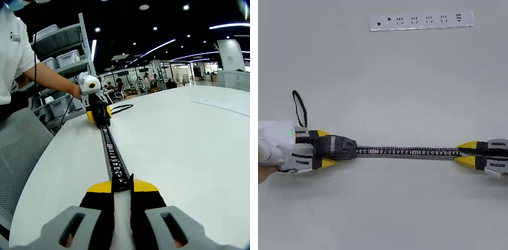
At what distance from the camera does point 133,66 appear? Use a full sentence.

Point 133,66 appears at a camera distance of 5.61 meters.

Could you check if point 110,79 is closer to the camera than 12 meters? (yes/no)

Yes

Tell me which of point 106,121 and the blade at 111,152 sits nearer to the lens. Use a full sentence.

Out of point 106,121 and the blade at 111,152, closest to the camera is the blade at 111,152.

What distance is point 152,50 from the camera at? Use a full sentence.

In this image, the depth of point 152,50 is roughly 4.55 meters.

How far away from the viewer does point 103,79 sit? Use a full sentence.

Point 103,79 sits 5.47 meters from the camera.

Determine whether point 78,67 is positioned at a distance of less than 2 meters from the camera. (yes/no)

Yes

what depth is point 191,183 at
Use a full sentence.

Point 191,183 appears at a camera distance of 0.10 meters.

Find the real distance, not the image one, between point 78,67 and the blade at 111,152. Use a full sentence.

Point 78,67 and the blade at 111,152 sit about 1.26 meters from each other.

